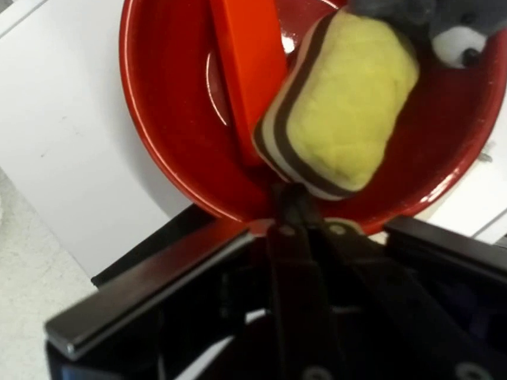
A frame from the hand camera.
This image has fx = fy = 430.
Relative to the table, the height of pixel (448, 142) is 0.048 m.
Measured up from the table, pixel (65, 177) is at 0.000 m.
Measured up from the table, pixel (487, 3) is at 0.075 m.
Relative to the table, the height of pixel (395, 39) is 0.050 m.
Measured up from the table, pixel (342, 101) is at 0.063 m.
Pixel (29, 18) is 0.000 m above the table.
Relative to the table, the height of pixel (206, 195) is 0.054 m.
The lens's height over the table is 0.236 m.
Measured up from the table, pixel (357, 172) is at 0.065 m.
